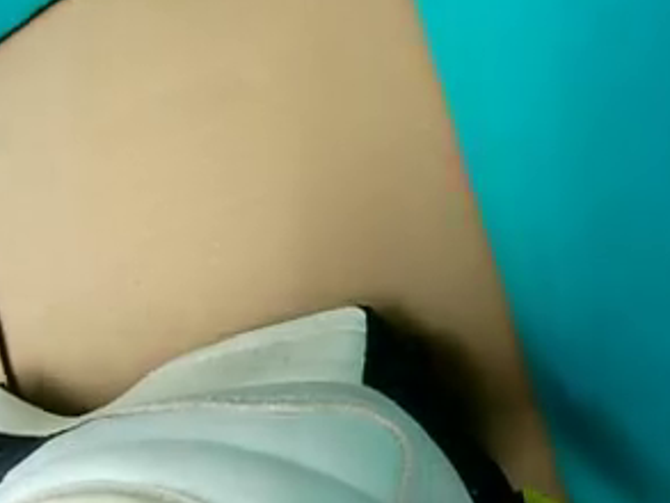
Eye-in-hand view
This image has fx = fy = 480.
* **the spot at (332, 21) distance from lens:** 6.5 inches
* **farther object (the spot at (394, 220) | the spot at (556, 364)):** The spot at (394, 220)
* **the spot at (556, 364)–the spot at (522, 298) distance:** 0.9 inches
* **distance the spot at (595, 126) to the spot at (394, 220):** 3.7 inches
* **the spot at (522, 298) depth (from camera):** 5.4 inches
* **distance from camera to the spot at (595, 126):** 2.7 inches
